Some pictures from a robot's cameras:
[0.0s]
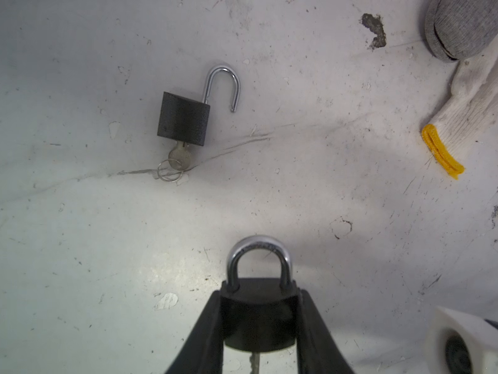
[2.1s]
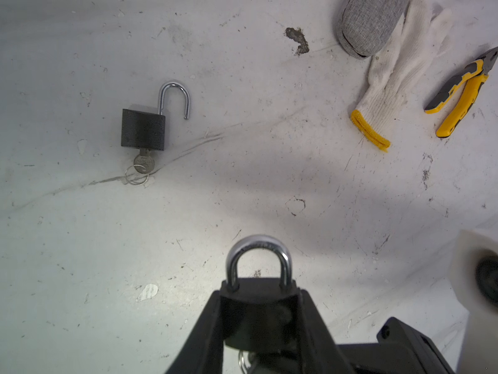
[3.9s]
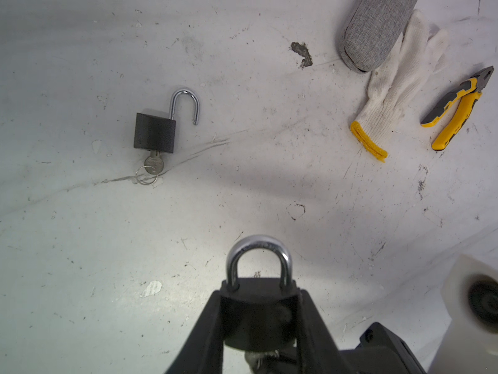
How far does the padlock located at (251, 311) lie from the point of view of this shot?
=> about 83mm
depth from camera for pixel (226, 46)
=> about 213mm
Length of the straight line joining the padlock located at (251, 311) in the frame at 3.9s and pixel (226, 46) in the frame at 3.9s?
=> about 222mm
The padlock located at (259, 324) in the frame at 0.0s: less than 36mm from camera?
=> no
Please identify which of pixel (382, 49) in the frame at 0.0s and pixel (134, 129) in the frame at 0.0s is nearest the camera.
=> pixel (134, 129) in the frame at 0.0s
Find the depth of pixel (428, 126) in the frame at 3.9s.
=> about 289mm
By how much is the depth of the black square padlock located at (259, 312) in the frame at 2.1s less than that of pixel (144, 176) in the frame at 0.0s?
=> 78mm
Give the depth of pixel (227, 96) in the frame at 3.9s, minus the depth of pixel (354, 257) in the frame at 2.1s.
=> -46mm
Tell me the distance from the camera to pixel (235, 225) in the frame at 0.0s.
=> about 178mm
